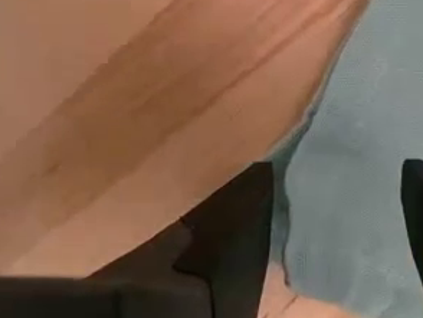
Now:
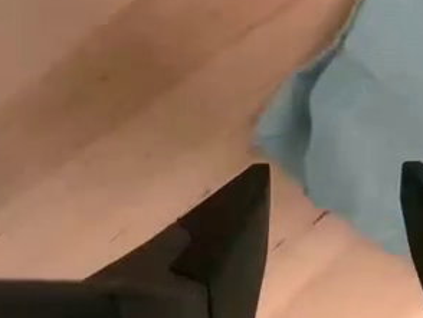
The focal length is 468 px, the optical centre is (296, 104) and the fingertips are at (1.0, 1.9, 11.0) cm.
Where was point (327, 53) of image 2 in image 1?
[296, 132]
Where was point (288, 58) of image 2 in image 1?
[260, 130]
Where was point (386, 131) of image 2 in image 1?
[372, 201]
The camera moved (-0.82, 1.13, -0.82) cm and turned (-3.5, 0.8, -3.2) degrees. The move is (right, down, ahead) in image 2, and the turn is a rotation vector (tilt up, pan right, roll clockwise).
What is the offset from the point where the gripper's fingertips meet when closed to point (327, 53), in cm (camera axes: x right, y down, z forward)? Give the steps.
Match in image 1: (296, 132)
Lens distortion: small
With the camera's turn undone = (296, 132) rotated by (3.5, -0.8, 3.2) degrees = (289, 103)
Shift in y = 103 - 53 = 50 px
Pixels from centre = 103 - 104 = -1 px
Depth = (focal length * move down - pixels from centre * move ahead) / shift = (468 * 1.13 - (-1) * (-0.82)) / 50 = (528.84 - 0.82) / 50 = 528.02 / 50 = 10.6 cm
Right of the camera = (x - centre x) * depth / focal length = (327 - 296) * 10.6 / 468 = 0.7 cm
Down from the camera = (y - centre y) * depth / focal length = (53 - 104) * 10.6 / 468 = -1.2 cm
From the fingertips = (right, down, depth) - fingertips = (0.7, -1.2, 10.6) - (1.0, 1.9, 11.0) = (-0.3, -3.1, -0.4) cm
Would closing now pinch that exact spot? no
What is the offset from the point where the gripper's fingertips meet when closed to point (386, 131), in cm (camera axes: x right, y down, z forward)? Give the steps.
Match in image 1: (372, 201)
Lens distortion: small
With the camera's turn undone = (372, 201) rotated by (3.5, -0.8, 3.2) degrees = (360, 175)
Shift in y = 175 - 131 = 44 px
Pixels from centre = 175 - 104 = 71 px
Depth = (focal length * move down - pixels from centre * move ahead) / shift = (468 * 1.13 - 71 * (-0.82)) / 44 = (528.84 - (-58.22)) / 44 = 587.06 / 44 = 13.3 cm
Right of the camera = (x - centre x) * depth / focal length = (386 - 296) * 13.3 / 468 = 2.6 cm
Down from the camera = (y - centre y) * depth / focal length = (131 - 104) * 13.3 / 468 = 0.8 cm
From the fingertips = (right, down, depth) - fingertips = (2.6, 0.8, 13.3) - (1.0, 1.9, 11.0) = (1.6, -1.1, 2.3) cm
Would closing now pinch that exact spot? no
